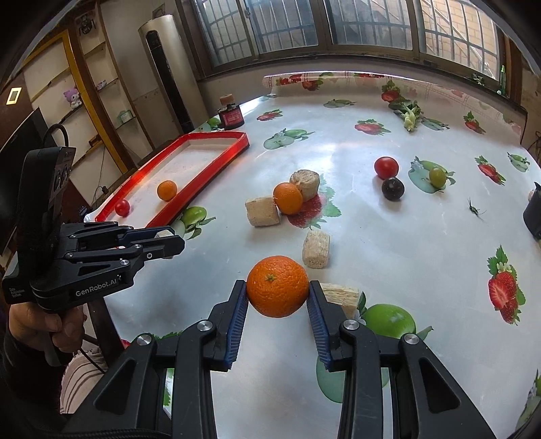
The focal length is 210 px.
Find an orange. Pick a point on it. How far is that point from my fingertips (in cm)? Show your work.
Where the fingertips would meet: pixel (277, 289), depth ≈ 12.9 cm
Orange: pixel (277, 290), depth ≈ 10.3 cm
Forward = object depth − fingertip depth = 10.3 − 12.9 = -2.6 cm
Right of the fingertips ≈ 0.0 cm
Down from the fingertips ≈ -0.7 cm
Straight-line distance = √(forward² + right² + down²) = √((-2.6)² + 0.0² + (-0.7)²) = 2.7 cm
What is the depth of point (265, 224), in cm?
22.9
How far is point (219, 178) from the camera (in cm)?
32.2
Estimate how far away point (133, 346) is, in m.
0.055
